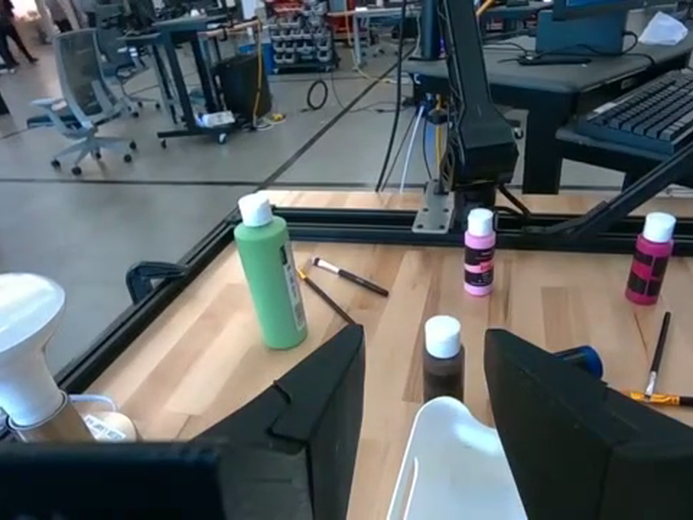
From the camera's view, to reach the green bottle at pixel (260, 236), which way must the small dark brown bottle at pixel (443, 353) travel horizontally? left
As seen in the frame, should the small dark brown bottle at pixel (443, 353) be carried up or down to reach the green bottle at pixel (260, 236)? up
